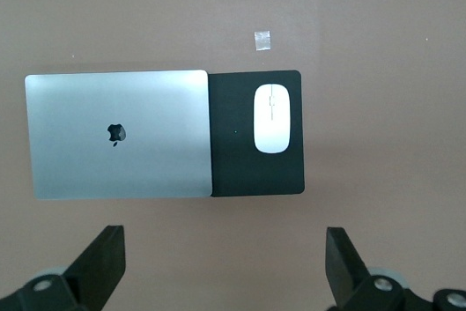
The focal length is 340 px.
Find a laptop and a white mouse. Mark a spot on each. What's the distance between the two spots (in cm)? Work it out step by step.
Laptop: pixel (114, 135), depth: about 55.8 cm
White mouse: pixel (271, 120), depth: about 56.1 cm
Gap across the image: about 25.8 cm
Depth gap = 56.1 - 55.8 = 0.3 cm
Straight-line distance = sqrt(gap across the image^2 + depth gap^2) = sqrt(25.8^2 + 0.3^2) = 25.8 cm
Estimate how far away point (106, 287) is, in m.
0.133
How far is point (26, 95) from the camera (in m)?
0.558
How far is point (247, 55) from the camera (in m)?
0.556
